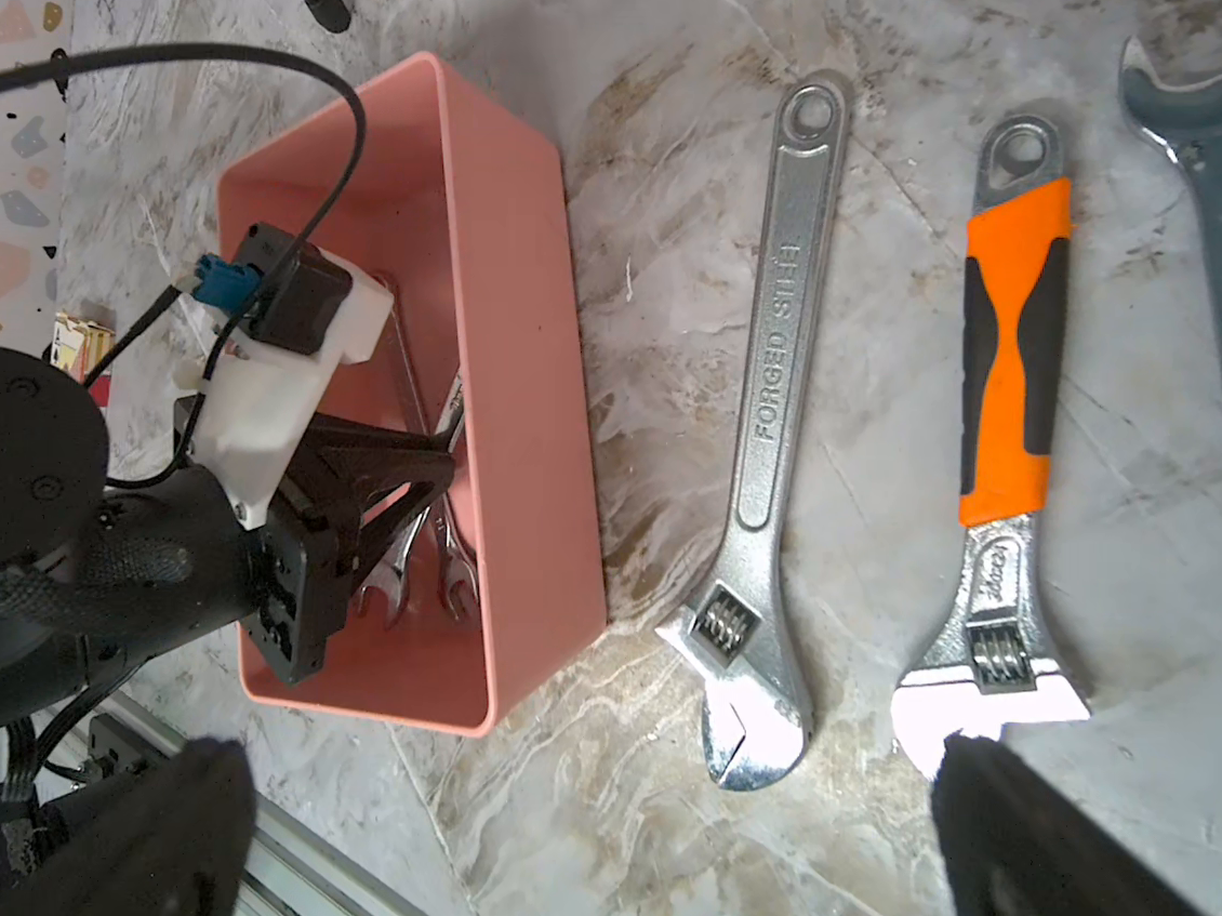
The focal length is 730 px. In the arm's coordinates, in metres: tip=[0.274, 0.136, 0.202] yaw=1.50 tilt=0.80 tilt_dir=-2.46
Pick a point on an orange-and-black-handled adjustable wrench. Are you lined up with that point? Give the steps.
Orange-and-black-handled adjustable wrench: pixel (983, 679)
Spot straight below the gripper: (921, 563)
Error right in the image ≈ 0.018 m
Error up in the image ≈ -0.031 m
Image right, in the arm's axes = (cos(yaw), sin(yaw)) = (cos(1.50), sin(1.50)) = (0.071, 0.997)
Image up, in the arm's axes = (-sin(yaw), cos(yaw)) = (-0.997, 0.071)
Move = error right × image right + error up × image up = 0.018 × (0.071, 0.997) + (-0.031) × (-0.997, 0.071) = (0.032, 0.016) m
New position = tip + move = (0.274, 0.136) + (0.032, 0.016) = (0.306, 0.152) m
Length of the move = √(0.032² + 0.016²) = 0.036 m
Lined up (within 0.02 m)? 0.036 ≥ 0.02, so no
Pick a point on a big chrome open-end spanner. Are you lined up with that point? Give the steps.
Big chrome open-end spanner: pixel (1213, 125)
Spot straight below the gripper: (921, 563)
Error right in the image ≈ 0.082 m
Error up in the image ≈ 0.123 m
Image right, in the arm's axes = (cos(yaw), sin(yaw)) = (cos(1.50), sin(1.50)) = (0.071, 0.997)
Image up, in the arm's axes = (-sin(yaw), cos(yaw)) = (-0.997, 0.071)
Move = error right × image right + error up × image up = 0.082 × (0.071, 0.997) + 0.123 × (-0.997, 0.071) = (-0.117, 0.090) m
New position = tip + move = (0.274, 0.136) + (-0.117, 0.090) = (0.157, 0.226) m
Length of the move = √((-0.117)² + 0.090²) = 0.148 m
Lined up (within 0.02 m)? 0.148 ≥ 0.02, so no
